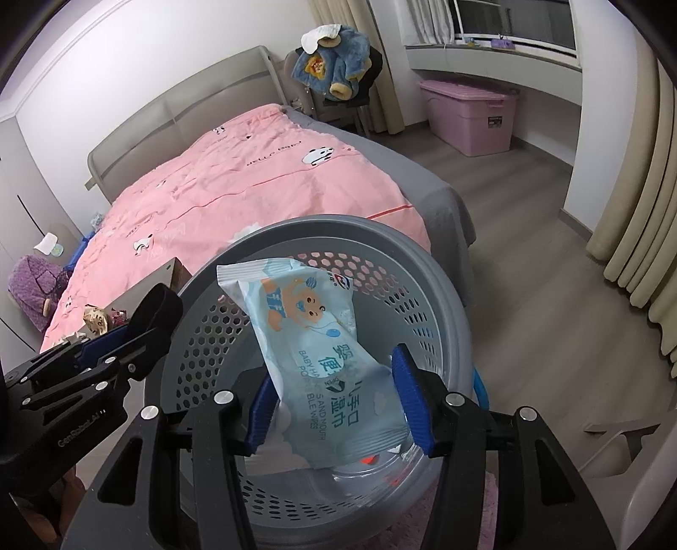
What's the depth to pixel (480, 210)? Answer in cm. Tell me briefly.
The depth of pixel (480, 210) is 108.9cm.

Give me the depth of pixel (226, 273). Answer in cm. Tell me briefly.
Seen from the camera, pixel (226, 273) lies at a depth of 12.4cm.

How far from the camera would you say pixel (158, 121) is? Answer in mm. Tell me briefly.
Pixel (158, 121) is at a depth of 1444mm.

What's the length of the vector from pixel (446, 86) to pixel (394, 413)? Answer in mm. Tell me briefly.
The straight-line distance between pixel (446, 86) and pixel (394, 413) is 1924mm.

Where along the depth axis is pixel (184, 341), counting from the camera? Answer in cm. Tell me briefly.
Pixel (184, 341) is at a depth of 22.6cm.

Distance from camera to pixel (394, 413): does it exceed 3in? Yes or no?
yes

